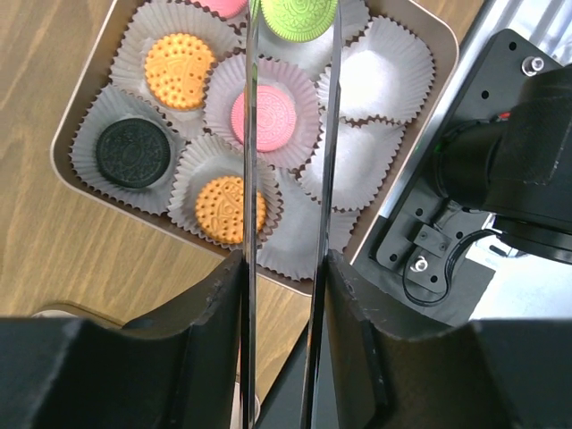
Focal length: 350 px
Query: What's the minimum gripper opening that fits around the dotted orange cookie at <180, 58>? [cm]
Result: 3.8
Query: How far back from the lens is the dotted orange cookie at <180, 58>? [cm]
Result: 22.7
